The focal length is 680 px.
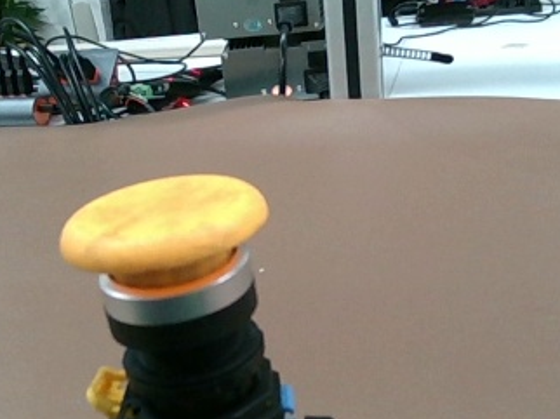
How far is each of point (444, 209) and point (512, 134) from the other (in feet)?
0.451

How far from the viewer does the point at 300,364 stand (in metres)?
0.238

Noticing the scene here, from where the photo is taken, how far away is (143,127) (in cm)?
58.9

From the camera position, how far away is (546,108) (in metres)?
0.512

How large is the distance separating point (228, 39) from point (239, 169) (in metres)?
0.258

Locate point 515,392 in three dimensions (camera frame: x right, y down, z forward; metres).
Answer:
(0.074, 0.058, 0.212)

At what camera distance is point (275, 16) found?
0.646 meters

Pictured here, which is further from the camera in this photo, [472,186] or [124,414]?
[472,186]

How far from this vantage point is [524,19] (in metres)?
1.003

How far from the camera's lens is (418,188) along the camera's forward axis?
0.386 m

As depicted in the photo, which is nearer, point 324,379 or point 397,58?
point 324,379

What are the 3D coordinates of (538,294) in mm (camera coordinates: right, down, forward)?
(102, 34, 266)

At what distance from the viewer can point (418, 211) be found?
0.356 metres

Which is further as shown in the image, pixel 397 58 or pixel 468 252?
pixel 397 58

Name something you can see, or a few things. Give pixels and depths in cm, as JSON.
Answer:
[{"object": "button", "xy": [167, 230], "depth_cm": 11.1}]

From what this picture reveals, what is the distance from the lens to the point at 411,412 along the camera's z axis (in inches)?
8.17

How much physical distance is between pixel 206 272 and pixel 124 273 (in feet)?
0.045

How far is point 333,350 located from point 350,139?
266 millimetres
